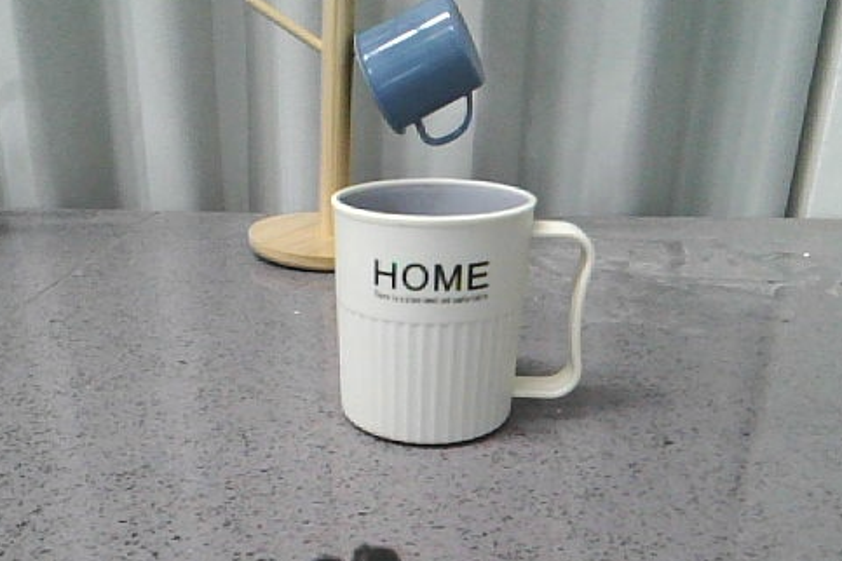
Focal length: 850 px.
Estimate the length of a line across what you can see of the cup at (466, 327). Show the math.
Real span: about 11.5 cm
Endpoints: (460, 180), (471, 439)
Span in pixels = sqrt((471 - 460)^2 + (439 - 180)^2) = 259 px
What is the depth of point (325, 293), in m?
0.541
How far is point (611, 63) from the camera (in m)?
0.714
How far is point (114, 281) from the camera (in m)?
0.567
